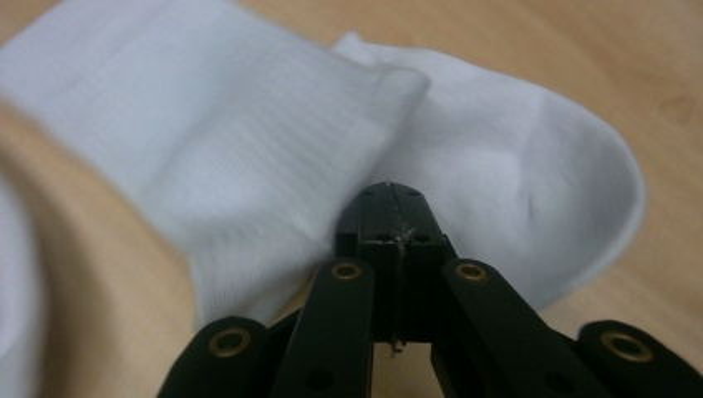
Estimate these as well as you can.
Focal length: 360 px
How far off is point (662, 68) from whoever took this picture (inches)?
5.7 inches.
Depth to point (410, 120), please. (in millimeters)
108 millimeters.
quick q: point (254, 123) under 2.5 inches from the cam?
No.
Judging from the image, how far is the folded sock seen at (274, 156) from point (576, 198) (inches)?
3.4 inches.
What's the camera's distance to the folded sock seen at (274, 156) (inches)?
3.8 inches.
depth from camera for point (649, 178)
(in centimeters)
13.1 centimeters.
